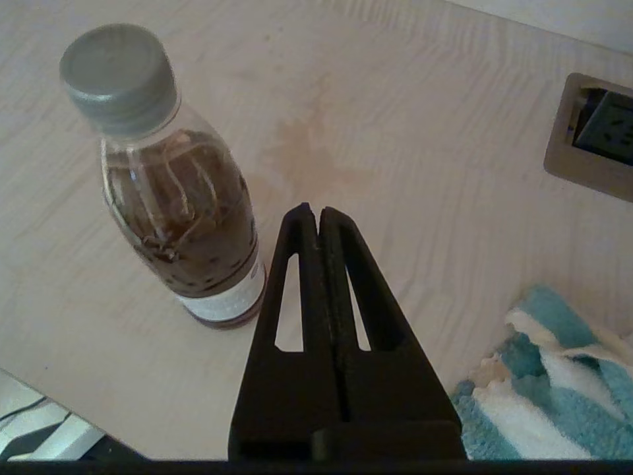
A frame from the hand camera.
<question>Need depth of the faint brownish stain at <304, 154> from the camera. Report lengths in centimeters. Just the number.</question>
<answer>37.8</answer>
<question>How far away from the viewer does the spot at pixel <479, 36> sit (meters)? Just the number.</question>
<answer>0.441</answer>
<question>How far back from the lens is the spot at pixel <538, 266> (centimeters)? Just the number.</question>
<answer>34.8</answer>
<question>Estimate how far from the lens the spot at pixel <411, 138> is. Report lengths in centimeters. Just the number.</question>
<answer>39.1</answer>
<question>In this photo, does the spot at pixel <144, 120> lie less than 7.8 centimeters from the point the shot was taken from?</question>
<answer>No</answer>
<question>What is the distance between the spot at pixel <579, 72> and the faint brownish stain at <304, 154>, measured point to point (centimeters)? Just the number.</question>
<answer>28.5</answer>
